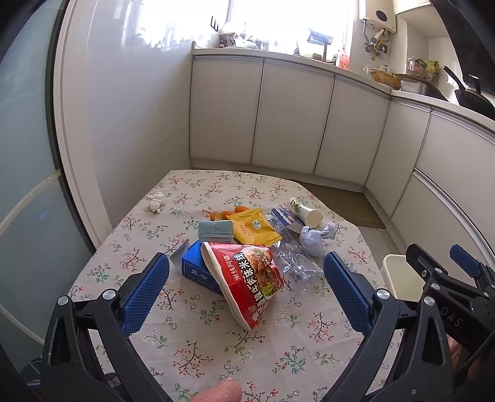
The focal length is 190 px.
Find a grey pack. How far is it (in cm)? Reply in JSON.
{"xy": [215, 232], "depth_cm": 27.4}
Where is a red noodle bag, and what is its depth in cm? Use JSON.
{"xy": [247, 278], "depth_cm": 23.5}
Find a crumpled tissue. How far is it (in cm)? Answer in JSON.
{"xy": [155, 201], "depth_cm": 43.5}
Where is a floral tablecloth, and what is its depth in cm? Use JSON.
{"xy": [217, 340], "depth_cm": 21.6}
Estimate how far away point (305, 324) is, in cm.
24.5
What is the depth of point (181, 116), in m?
0.928
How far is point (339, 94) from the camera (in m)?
0.861
